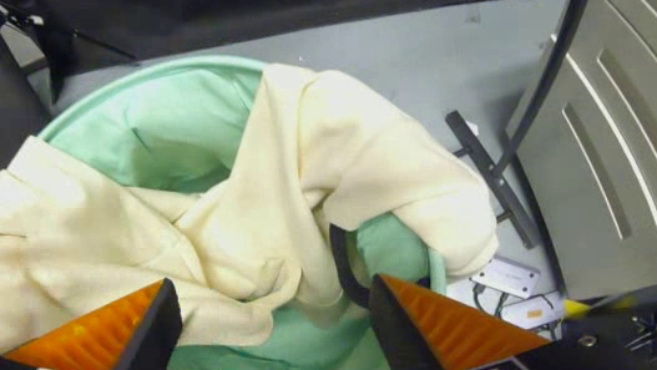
Relative to the camera, pixel 82,25 sits at a depth of seventy-eight centimetres.
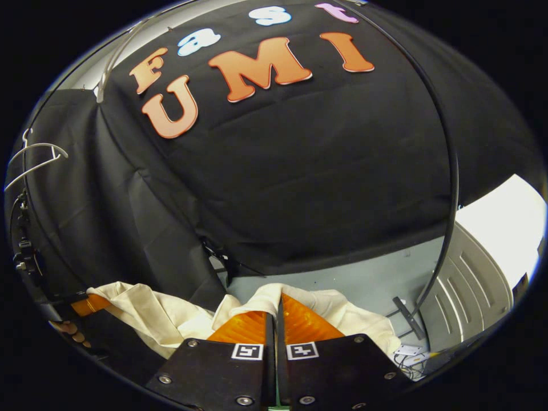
Relative to the camera, pixel 149,184 sits at a depth of eighty-one centimetres.
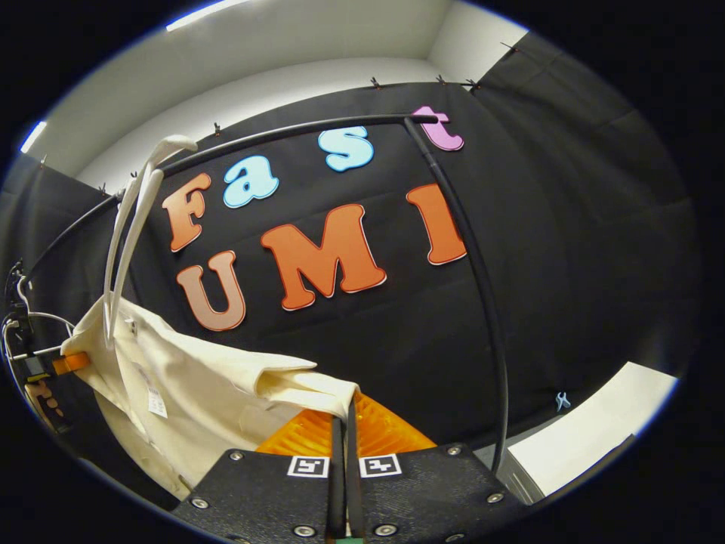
Relative to the camera, pixel 412,393 sits at a depth of eighty-two centimetres.
